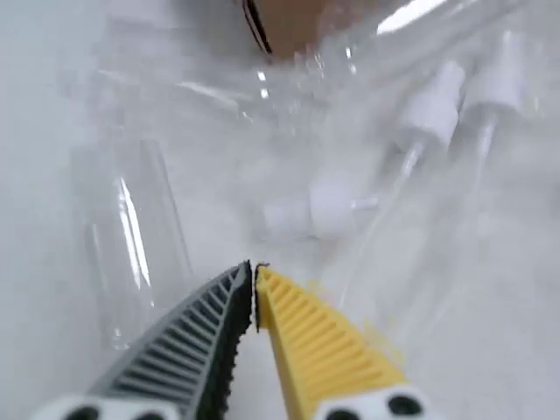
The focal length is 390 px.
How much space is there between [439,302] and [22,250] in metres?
0.21

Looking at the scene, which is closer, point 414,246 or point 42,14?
point 414,246

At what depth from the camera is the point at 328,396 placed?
0.08m

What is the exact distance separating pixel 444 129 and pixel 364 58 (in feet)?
0.18

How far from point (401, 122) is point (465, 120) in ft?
0.09

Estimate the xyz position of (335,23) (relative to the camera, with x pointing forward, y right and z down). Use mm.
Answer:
(198, 28, -94)

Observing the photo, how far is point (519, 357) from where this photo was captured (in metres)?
0.14

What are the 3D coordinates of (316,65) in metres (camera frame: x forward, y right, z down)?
(0.200, 0.018, -0.074)

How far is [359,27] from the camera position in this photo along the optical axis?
20.0 centimetres

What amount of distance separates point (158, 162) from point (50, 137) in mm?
74

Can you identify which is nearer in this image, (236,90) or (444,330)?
(444,330)

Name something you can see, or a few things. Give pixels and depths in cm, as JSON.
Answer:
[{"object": "box", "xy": [289, 23], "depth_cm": 18.9}]

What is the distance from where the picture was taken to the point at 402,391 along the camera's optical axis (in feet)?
0.25

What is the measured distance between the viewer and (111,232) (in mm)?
200

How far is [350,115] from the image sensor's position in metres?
0.19

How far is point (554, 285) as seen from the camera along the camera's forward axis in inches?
5.88

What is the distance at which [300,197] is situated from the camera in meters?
0.18
